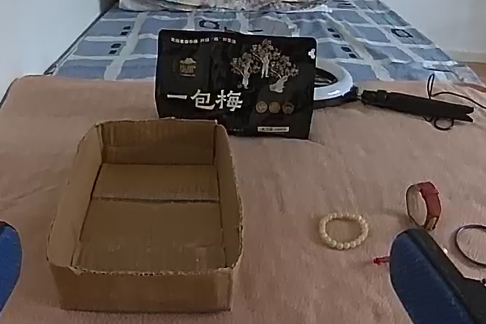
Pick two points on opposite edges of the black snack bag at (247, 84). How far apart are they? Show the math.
Real size: about 23.4 cm
Edges: (156, 77), (313, 89)
Apparent size = sqrt((313 - 156)^2 + (89 - 77)^2) = 157 px
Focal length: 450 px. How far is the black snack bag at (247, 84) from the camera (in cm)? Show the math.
Distance = focal length * real size / apparent size = 450 * 23.4 / 157 = 67.1 cm
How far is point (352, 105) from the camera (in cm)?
76.7
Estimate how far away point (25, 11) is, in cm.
85.5
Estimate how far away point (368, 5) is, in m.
1.572
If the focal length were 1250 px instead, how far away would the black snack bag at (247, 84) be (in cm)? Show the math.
Distance = focal length * real size / apparent size = 1250 * 23.4 / 157 = 186.3 cm
